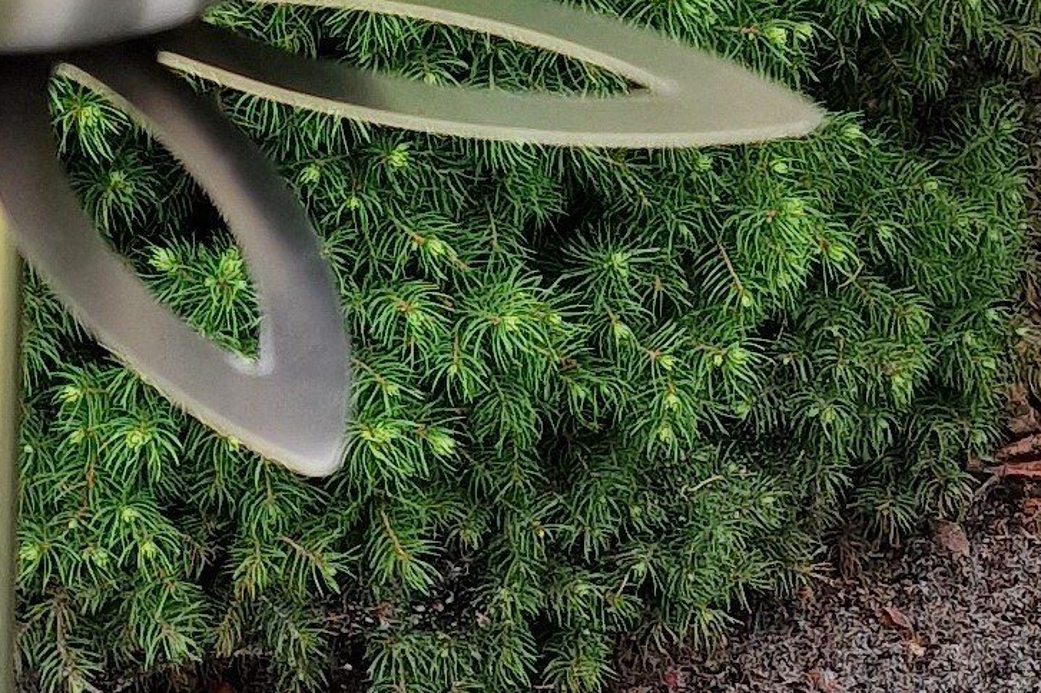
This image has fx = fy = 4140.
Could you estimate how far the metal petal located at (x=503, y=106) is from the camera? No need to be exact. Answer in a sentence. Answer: The metal petal located at (x=503, y=106) has a depth from the camera of 73 centimeters.
